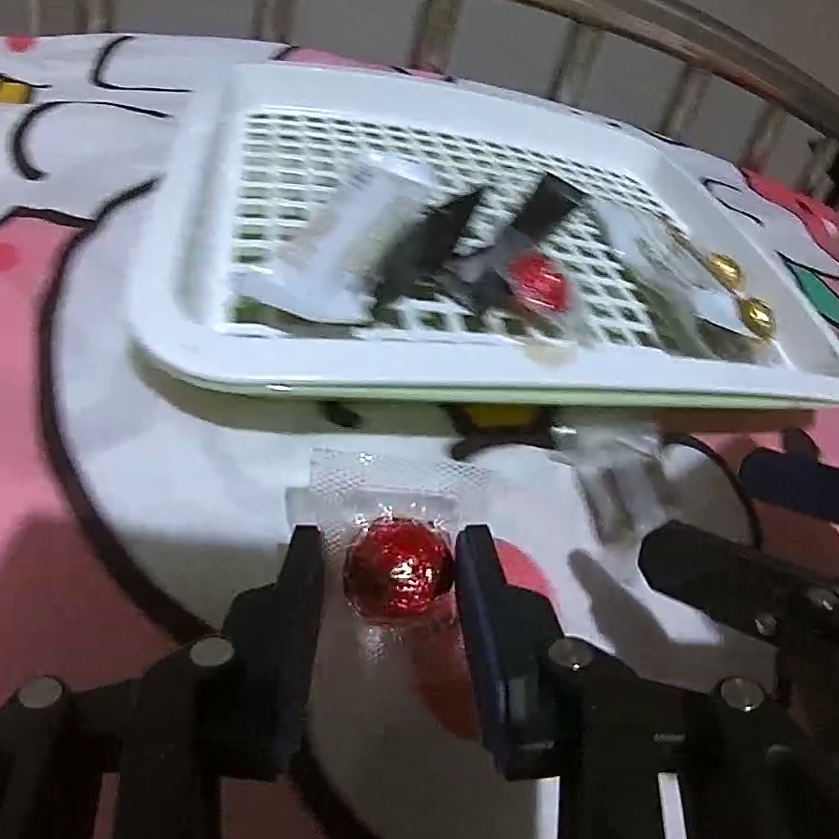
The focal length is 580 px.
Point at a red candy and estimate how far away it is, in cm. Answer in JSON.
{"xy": [399, 562], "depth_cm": 11.9}
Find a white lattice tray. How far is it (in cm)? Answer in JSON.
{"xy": [264, 147], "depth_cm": 26.5}
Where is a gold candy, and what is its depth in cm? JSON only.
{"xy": [759, 317], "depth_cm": 23.2}
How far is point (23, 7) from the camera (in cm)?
31.3
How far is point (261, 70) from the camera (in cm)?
29.0
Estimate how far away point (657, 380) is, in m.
0.164
